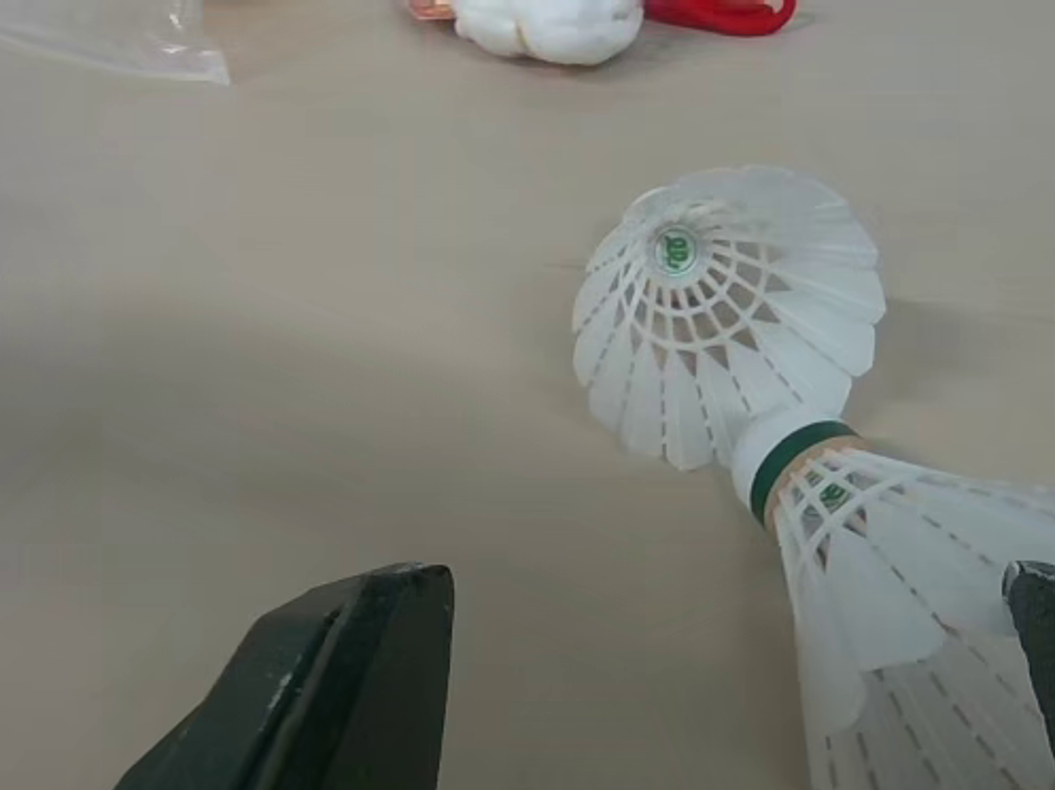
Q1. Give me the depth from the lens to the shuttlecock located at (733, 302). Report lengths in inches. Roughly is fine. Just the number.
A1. 8

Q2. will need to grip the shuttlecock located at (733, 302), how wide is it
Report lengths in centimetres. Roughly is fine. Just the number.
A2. 7

